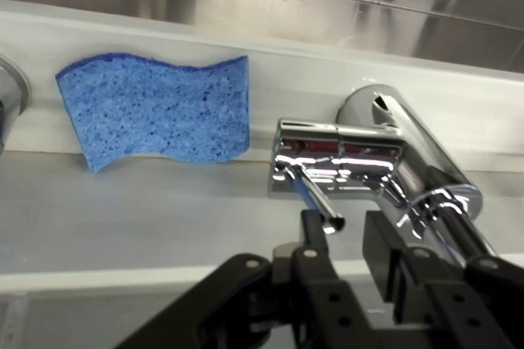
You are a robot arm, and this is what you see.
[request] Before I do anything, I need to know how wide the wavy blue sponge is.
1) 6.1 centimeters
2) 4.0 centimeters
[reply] 1
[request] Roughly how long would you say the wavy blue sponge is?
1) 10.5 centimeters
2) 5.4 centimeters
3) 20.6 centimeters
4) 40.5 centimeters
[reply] 1
